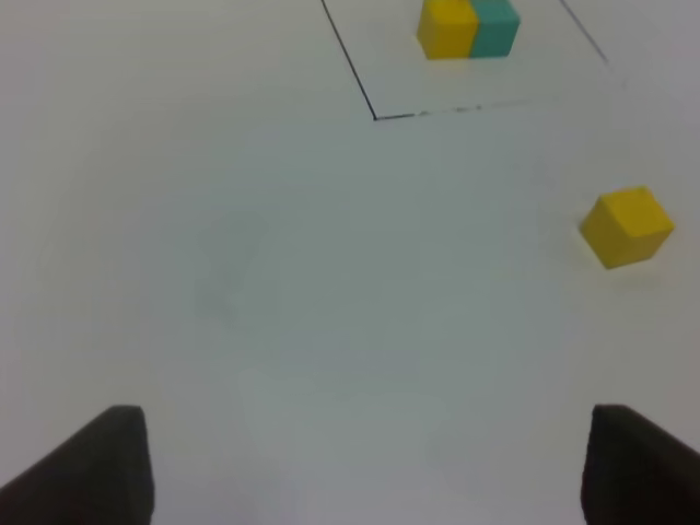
1. To center the gripper on the yellow cube located at (628, 224), go left or right?
Right
2. Would the gripper still be short of the yellow cube located at (628, 224) after advancing 80 centimeters in the direction it points? Answer yes or no.
No
